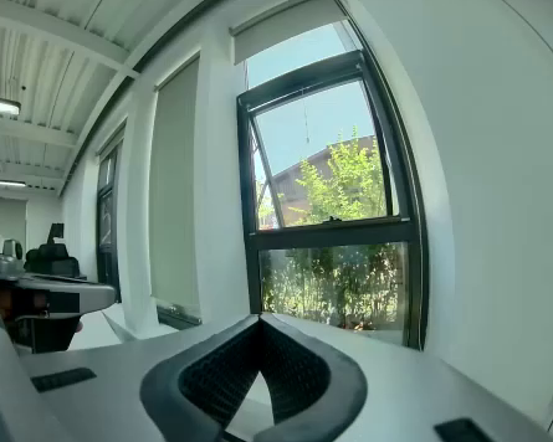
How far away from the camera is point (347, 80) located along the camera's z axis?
84.0 cm

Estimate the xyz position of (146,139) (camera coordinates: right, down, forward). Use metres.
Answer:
(-1.098, -0.700, 1.324)

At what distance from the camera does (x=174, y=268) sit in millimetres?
1127

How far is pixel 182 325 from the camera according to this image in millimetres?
1254

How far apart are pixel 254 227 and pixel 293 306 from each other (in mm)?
481

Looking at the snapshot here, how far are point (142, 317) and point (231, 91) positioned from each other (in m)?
1.748

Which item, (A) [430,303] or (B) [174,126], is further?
(B) [174,126]

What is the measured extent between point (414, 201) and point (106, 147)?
329.1 cm

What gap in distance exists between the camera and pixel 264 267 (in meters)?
1.055

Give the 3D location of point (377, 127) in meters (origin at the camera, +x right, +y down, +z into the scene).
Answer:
(0.518, -0.475, 0.856)

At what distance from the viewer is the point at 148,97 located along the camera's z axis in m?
1.315

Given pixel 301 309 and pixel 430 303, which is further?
pixel 301 309

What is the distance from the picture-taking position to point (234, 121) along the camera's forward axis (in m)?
0.966

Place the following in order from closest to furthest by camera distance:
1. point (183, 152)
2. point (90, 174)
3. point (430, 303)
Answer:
point (430, 303), point (183, 152), point (90, 174)

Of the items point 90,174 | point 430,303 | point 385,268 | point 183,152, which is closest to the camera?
point 430,303

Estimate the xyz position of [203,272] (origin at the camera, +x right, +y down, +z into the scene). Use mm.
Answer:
(-302, 215, 734)

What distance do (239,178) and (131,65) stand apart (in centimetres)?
160.3

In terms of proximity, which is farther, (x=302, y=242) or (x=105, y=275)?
(x=105, y=275)

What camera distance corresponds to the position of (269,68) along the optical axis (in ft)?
3.587

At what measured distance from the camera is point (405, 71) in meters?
0.437

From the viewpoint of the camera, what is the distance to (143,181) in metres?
1.309

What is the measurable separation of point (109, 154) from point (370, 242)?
9.987ft

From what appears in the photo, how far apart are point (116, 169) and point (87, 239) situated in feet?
4.082
